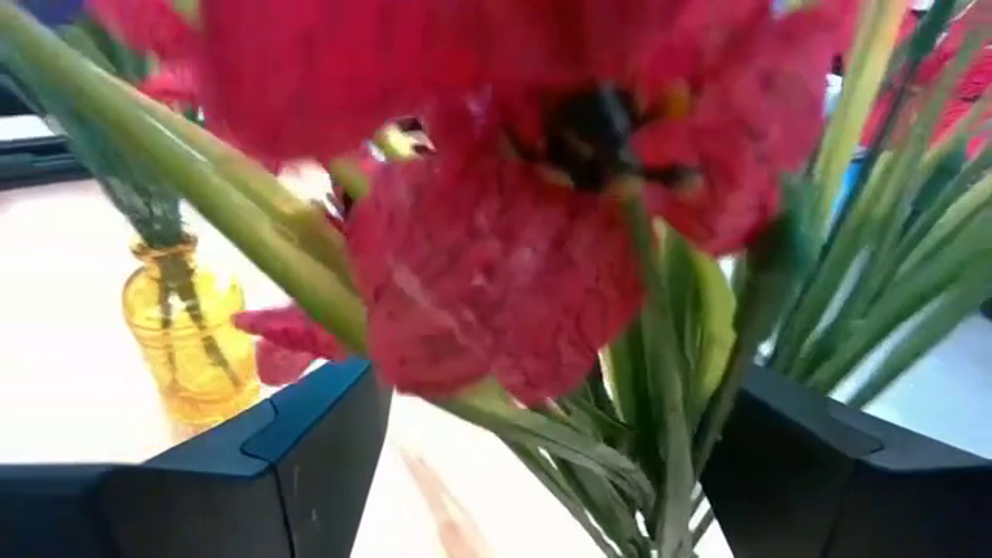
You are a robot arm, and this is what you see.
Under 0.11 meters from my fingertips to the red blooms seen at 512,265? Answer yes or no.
Yes.
